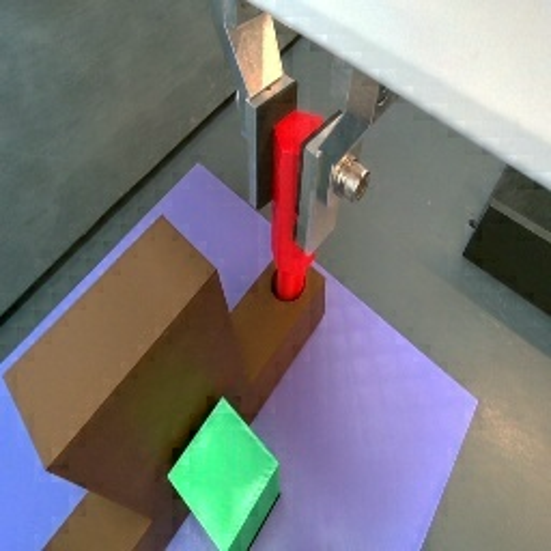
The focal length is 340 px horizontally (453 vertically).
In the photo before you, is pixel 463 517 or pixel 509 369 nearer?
pixel 463 517

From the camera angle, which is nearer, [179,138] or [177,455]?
[177,455]

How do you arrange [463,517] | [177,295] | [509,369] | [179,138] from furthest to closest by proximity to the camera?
[179,138] → [509,369] → [463,517] → [177,295]

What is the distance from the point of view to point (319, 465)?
176mm

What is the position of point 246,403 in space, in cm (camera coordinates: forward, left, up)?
(16.9, 1.1, -4.7)

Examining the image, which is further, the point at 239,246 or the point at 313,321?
the point at 239,246

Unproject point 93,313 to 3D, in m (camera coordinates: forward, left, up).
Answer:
(0.104, 0.054, -0.008)

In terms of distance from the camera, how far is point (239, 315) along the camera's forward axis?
18.1 cm

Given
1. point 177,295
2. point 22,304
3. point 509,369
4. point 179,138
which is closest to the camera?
point 177,295

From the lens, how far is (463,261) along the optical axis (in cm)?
29.0

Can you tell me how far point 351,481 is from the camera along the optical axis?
0.172m

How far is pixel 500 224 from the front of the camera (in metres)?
0.254

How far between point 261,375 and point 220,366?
4.1cm

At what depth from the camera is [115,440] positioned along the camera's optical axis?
0.101 metres

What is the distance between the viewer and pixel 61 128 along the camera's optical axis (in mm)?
292

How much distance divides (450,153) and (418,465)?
26.4cm

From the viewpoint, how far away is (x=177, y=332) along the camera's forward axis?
10.5cm

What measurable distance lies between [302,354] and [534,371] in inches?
7.26

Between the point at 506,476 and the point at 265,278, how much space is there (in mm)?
188

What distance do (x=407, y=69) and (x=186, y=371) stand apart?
3.69 inches

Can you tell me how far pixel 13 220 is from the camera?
0.911 feet

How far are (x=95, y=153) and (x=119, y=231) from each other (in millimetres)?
57

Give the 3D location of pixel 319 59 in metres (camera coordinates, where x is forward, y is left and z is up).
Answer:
(0.418, -0.063, 0.205)
